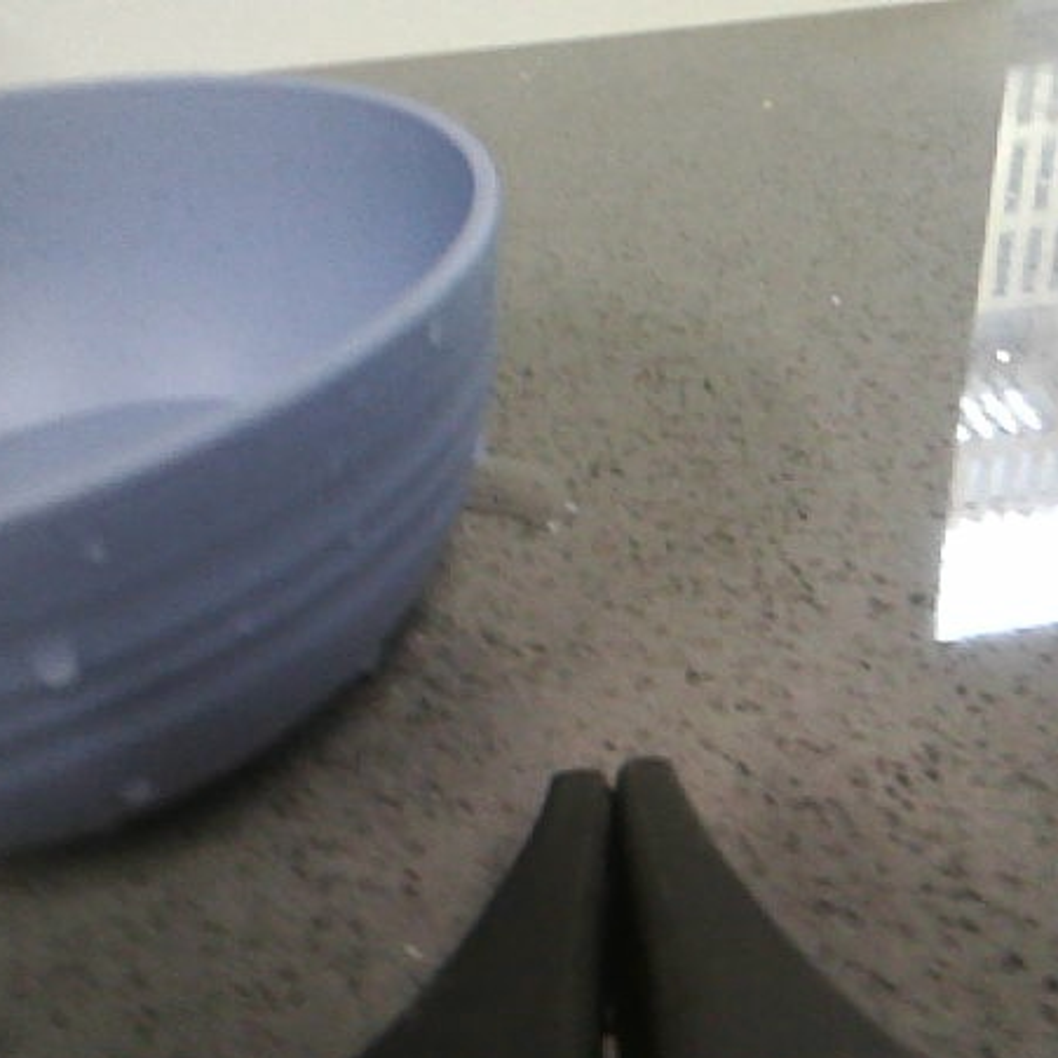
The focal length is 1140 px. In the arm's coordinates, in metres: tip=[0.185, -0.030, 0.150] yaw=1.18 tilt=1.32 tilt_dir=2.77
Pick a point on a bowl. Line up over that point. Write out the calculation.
Bowl: pixel (141, 449)
Where the gripper would land: (651, 1032)
Gap right in the picture ≈ -0.043 m
Gap up in the picture ≈ 0.019 m
Picture right, in the arm's axes = (cos(yaw), sin(yaw)) = (cos(1.18), sin(1.18)) = (0.381, 0.925)
Picture up, in the arm's axes = (-sin(yaw), cos(yaw)) = (-0.925, 0.381)
Move = gap right × picture right + gap up × picture up = -0.043 × (0.381, 0.925) + 0.019 × (-0.925, 0.381) = (-0.034, -0.033) m
New position = tip + move = (0.185, -0.030) + (-0.034, -0.033) = (0.151, -0.063) m
Distance to move = √((-0.034)² + (-0.033)²) = 0.047 m
Lined up before moving (within 0.02 m)? 0.047 ≥ 0.02, so no
